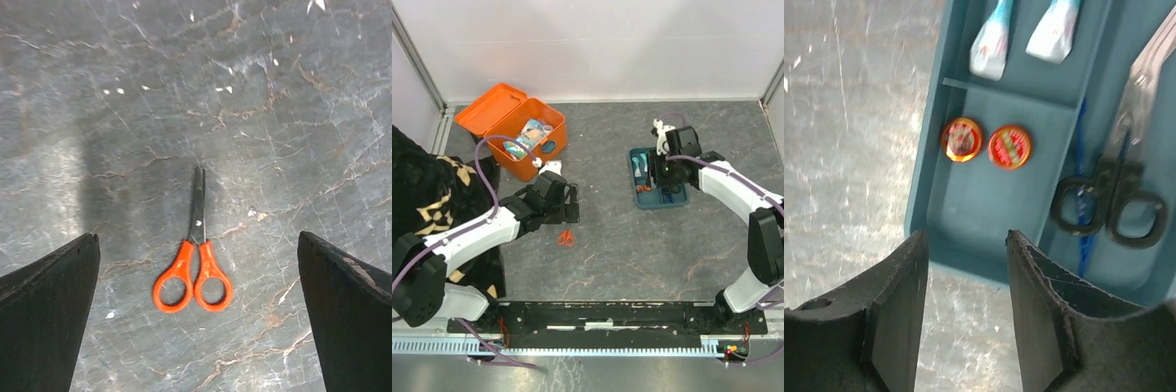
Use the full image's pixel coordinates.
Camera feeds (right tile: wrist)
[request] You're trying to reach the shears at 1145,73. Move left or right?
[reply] right
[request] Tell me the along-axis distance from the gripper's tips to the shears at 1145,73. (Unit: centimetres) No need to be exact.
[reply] about 9 centimetres
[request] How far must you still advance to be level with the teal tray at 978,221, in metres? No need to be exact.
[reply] about 0.05 metres
